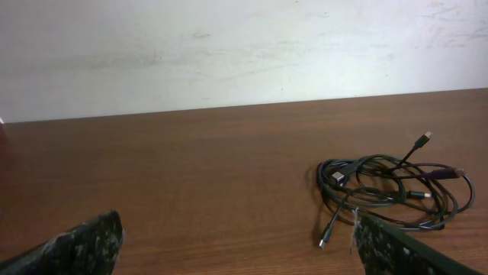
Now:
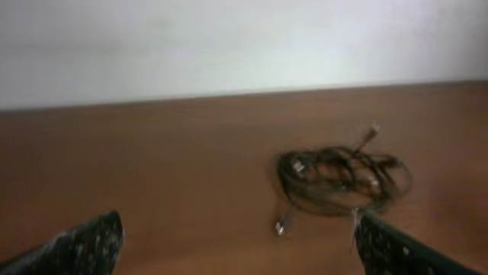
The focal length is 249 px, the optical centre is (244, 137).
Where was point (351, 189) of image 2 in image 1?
[398, 202]
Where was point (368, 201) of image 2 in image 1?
[420, 215]
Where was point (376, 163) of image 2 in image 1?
[426, 174]
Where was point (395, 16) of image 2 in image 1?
[444, 15]
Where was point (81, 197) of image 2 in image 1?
[122, 200]
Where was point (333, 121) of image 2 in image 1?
[375, 129]
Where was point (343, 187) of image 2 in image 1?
[389, 199]
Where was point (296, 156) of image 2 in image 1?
[334, 164]
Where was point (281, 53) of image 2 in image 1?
[317, 59]
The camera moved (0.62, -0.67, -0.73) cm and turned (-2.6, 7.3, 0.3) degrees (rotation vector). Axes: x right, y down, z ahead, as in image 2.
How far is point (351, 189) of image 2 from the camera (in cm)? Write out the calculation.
Match in image 1: (398, 202)
Lens distortion: small
With the camera's turn undone = (398, 202) rotated by (2.6, -7.3, -0.3) degrees = (356, 186)
Disparity in x = 356 - 351 = 5 px, too small to triangulate
Depth by eye: about 35.9 cm
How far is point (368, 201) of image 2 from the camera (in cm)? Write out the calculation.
Match in image 1: (420, 215)
Lens distortion: small
With the camera's turn undone = (420, 215) rotated by (2.6, -7.3, -0.3) degrees = (375, 197)
Disparity in x = 375 - 368 = 7 px, too small to triangulate
Depth by eye: about 34.2 cm
